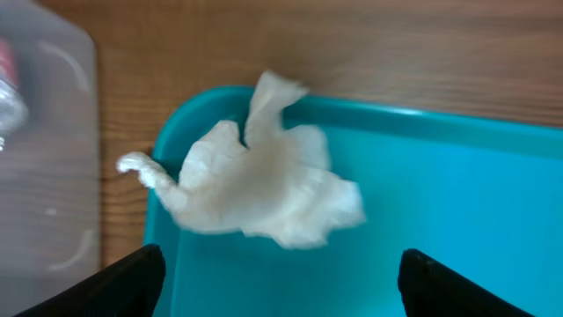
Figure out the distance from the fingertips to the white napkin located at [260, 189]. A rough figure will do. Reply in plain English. The white napkin is 5 cm away.
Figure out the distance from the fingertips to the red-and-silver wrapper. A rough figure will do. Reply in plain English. The red-and-silver wrapper is 21 cm away.
